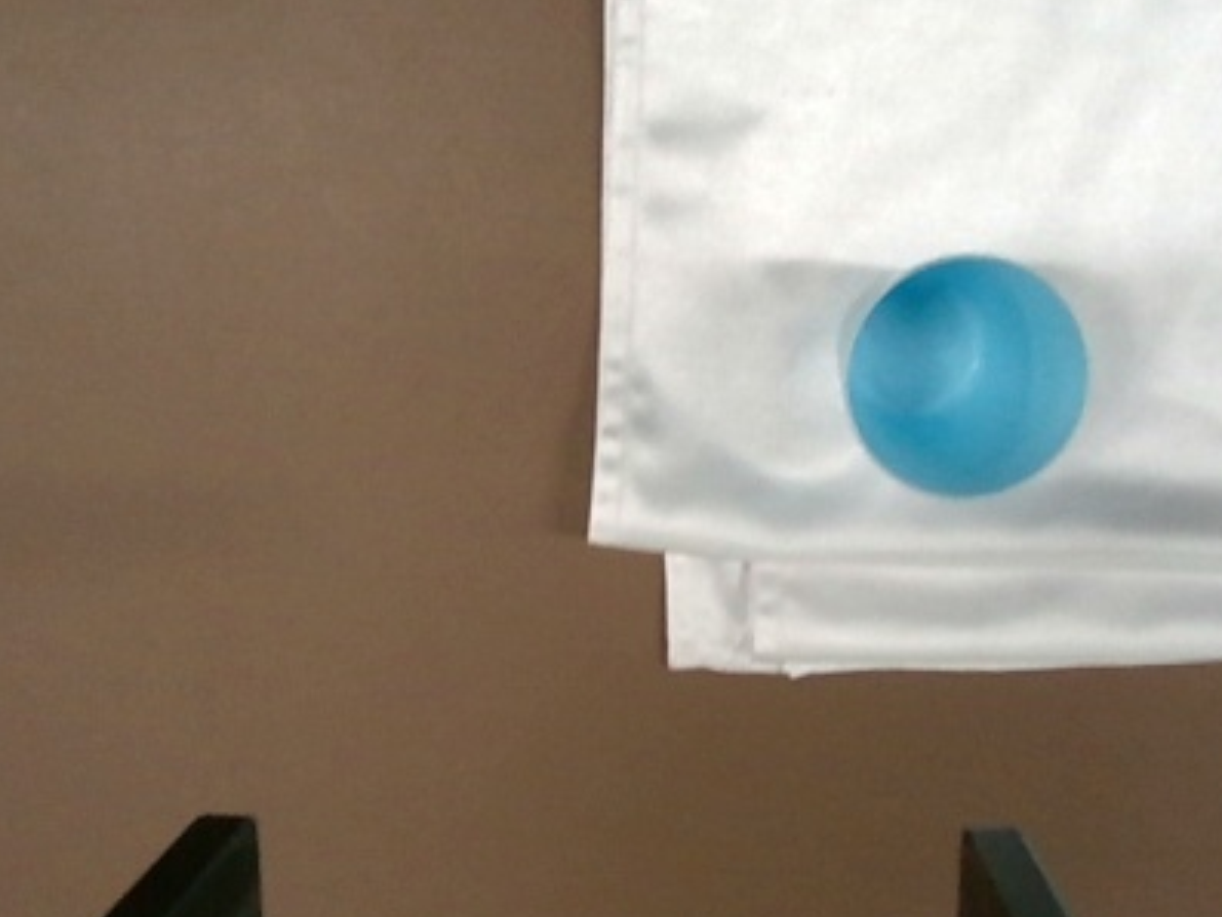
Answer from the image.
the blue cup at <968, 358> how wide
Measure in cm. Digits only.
8.0
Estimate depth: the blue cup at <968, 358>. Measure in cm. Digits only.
41.1
